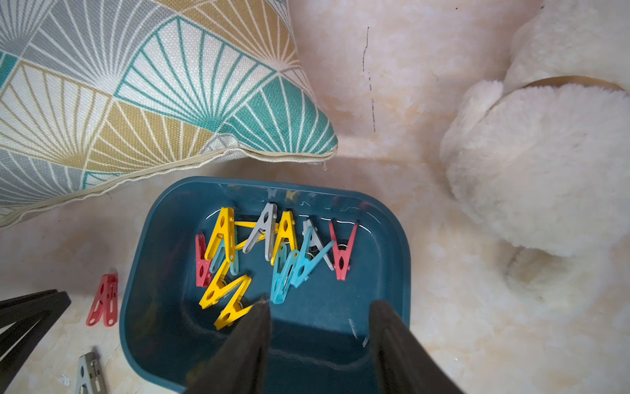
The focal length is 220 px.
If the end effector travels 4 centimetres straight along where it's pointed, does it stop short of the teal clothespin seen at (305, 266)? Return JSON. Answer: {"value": true}
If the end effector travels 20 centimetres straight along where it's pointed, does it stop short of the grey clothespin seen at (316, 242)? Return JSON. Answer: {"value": false}
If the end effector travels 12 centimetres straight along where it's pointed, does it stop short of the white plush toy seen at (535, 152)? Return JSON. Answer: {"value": false}
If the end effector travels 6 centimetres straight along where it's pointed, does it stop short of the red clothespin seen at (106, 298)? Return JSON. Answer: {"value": true}
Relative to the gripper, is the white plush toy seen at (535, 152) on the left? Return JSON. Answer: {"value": false}
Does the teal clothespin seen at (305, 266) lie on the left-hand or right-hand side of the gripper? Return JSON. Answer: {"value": "left"}
